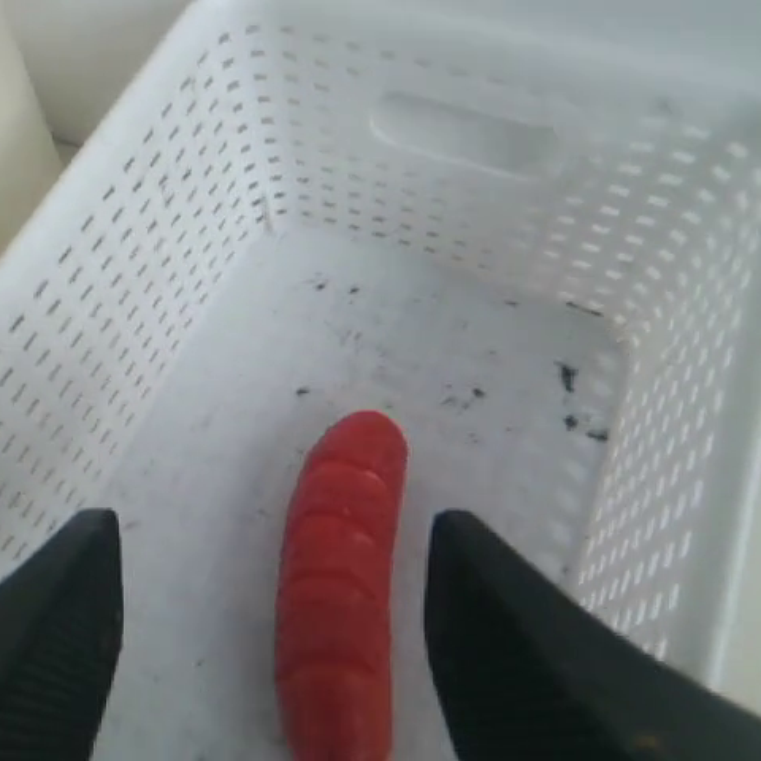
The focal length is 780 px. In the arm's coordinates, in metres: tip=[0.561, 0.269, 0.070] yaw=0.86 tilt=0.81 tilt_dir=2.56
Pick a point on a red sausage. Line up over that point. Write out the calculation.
Red sausage: pixel (341, 555)
Going straight down, the gripper lands at: (310, 620)
Gap right in the image ≈ 0.008 m
Gap up in the image ≈ 0.015 m
Image right, in the arm's axes = (cos(yaw), sin(yaw)) = (cos(0.86), sin(0.86)) = (0.652, 0.758)
Image up, in the arm's axes = (-sin(yaw), cos(yaw)) = (-0.758, 0.652)
Move = gap right × image right + gap up × image up = 0.008 × (0.652, 0.758) + 0.015 × (-0.758, 0.652) = (-0.006, 0.016) m
Goal = tip + move = (0.561, 0.269) + (-0.006, 0.016) = (0.555, 0.285) m
Length of the move = √((-0.006)² + 0.016²) = 0.017 m
Lined up before moving (within 0.02 m)? 0.017 < 0.02, so yes
